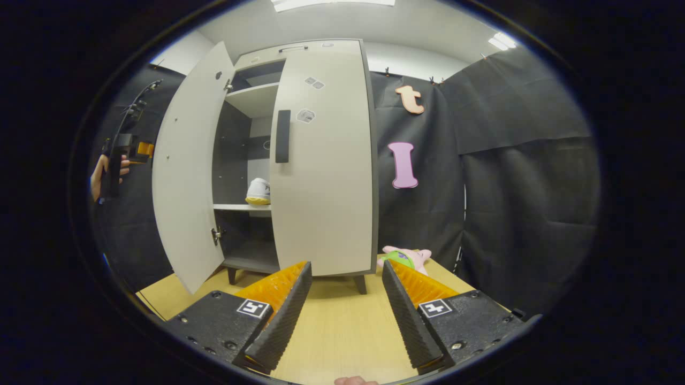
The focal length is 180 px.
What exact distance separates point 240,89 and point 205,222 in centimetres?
60.7

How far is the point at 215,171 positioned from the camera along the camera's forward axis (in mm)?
446

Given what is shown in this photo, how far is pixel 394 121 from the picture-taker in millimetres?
929

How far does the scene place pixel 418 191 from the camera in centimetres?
95.6

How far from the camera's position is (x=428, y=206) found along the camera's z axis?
962 mm

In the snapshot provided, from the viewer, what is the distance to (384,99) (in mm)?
933

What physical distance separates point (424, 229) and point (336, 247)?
0.757 metres

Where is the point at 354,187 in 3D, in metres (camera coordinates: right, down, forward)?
(0.028, -0.025, 0.428)

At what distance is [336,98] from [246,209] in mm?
436

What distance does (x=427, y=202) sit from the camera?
37.80 inches

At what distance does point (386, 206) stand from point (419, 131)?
1.877ft

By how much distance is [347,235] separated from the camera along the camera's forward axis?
43.5cm

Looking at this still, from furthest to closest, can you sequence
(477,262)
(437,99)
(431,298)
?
(437,99), (477,262), (431,298)

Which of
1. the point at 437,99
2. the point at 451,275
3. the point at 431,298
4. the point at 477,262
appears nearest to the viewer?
the point at 431,298

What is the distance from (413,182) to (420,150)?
0.234m

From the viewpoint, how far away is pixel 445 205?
958mm

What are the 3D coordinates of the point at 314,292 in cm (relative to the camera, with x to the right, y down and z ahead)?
(-9.5, 35.9, 48.2)

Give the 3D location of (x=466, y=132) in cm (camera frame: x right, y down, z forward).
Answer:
(78.6, -46.4, 81.2)

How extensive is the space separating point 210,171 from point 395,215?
932mm

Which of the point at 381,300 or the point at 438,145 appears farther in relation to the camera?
the point at 438,145

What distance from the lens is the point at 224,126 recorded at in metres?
0.463

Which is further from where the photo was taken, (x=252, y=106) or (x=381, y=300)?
(x=252, y=106)

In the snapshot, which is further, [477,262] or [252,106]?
[477,262]
